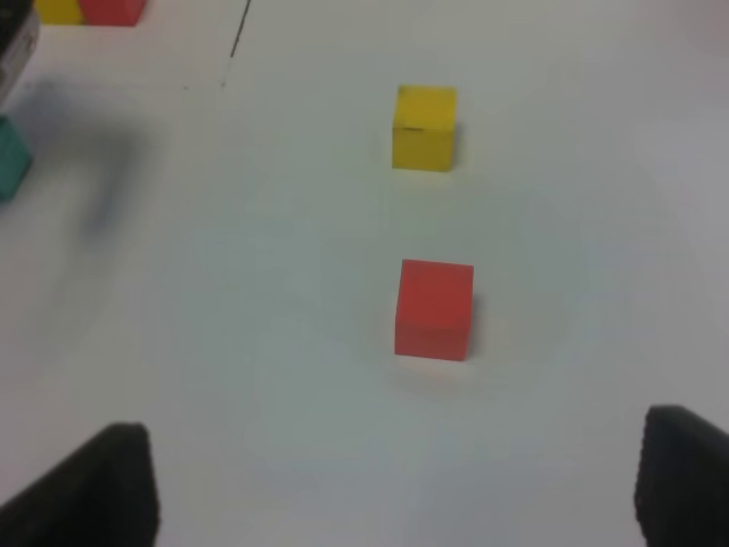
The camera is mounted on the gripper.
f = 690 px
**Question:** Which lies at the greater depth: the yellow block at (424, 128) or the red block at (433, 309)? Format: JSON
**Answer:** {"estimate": "yellow block"}

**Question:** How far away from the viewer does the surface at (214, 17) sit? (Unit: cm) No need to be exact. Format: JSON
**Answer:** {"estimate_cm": 59}

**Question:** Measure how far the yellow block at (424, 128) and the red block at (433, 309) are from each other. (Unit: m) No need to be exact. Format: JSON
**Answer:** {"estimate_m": 0.14}

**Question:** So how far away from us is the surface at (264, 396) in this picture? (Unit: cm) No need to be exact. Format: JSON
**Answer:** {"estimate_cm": 38}

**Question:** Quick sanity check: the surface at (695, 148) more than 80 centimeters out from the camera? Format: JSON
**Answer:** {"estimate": false}

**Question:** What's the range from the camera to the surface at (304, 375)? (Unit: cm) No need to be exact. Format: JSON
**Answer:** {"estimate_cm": 39}

